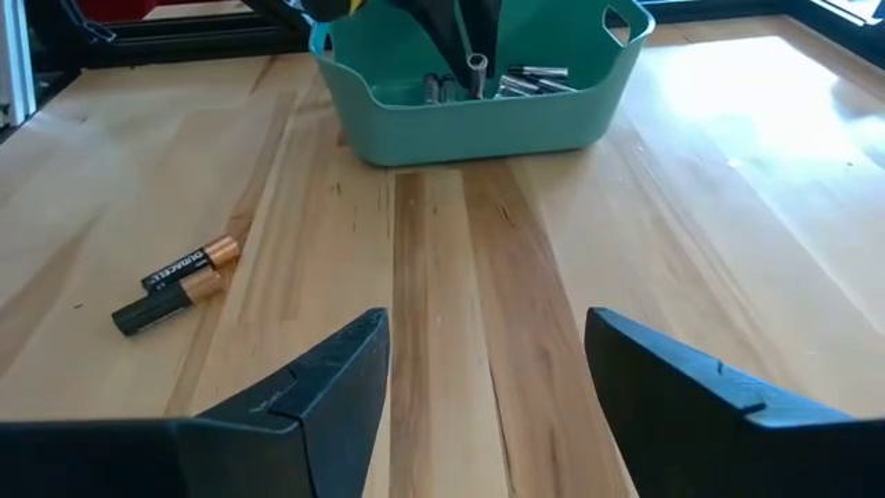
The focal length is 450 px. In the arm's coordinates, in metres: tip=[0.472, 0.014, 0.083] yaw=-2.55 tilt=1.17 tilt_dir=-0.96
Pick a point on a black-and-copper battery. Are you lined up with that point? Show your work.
Black-and-copper battery: at (219, 253)
Spot straight below the gripper: (490, 467)
Gap right in the picture ~ -0.141 m
Gap up in the picture ~ 0.109 m
Picture right, in the arm's axes = (cos(yaw), sin(yaw)) = (cos(-2.55), sin(-2.55)) = (-0.830, -0.558)
Picture up, in the arm's axes = (-sin(yaw), cos(yaw)) = (0.558, -0.830)
Move = gap right * picture right + gap up * picture up = -0.141 * (-0.830, -0.558) + 0.109 * (0.558, -0.830) = (0.178, -0.012) m
Target = tip + move = (0.472, 0.014) + (0.178, -0.012) = (0.650, 0.002) m
Distance to move = sqrt(0.178**2 + (-0.012)**2) = 0.178 m
Lined up (within 0.02 m)? 0.178 >= 0.02, so no
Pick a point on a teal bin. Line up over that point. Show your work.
Teal bin: at (404, 132)
Spot straight below the gripper: (490, 467)
Gap right in the picture ~ -0.041 m
Gap up in the picture ~ 0.186 m
Picture right, in the arm's axes = (cos(yaw), sin(yaw)) = (cos(-2.55), sin(-2.55)) = (-0.830, -0.558)
Picture up, in the arm's axes = (-sin(yaw), cos(yaw)) = (0.558, -0.830)
Move = gap right * picture right + gap up * picture up = -0.041 * (-0.830, -0.558) + 0.186 * (0.558, -0.830) = (0.138, -0.132) m
Target = tip + move = (0.472, 0.014) + (0.138, -0.132) = (0.610, -0.118) m
Distance to move = sqrt(0.138**2 + (-0.132)**2) = 0.191 m
Lined up before moving (within 0.02 m)? 0.191 >= 0.02, so no
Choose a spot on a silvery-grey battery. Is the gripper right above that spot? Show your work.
Silvery-grey battery: at (477, 62)
Spot straight below the gripper: (490, 467)
Gap right in the picture ~ 0.007 m, after correcting for the viewing angle (in raw pixels, the point is left of the landing spot)
Gap up in the picture ~ 0.252 m
Picture right, in the arm's axes = (cos(yaw), sin(yaw)) = (cos(-2.55), sin(-2.55)) = (-0.830, -0.558)
Picture up, in the arm's axes = (-sin(yaw), cos(yaw)) = (0.558, -0.830)
Move = gap right * picture right + gap up * picture up = 0.007 * (-0.830, -0.558) + 0.252 * (0.558, -0.830) = (0.135, -0.213) m
Target = tip + move = (0.472, 0.014) + (0.135, -0.213) = (0.607, -0.199) m
Distance to move = sqrt(0.135**2 + (-0.213)**2) = 0.252 m
Lined up (within 0.02 m)? 0.252 >= 0.02, so no
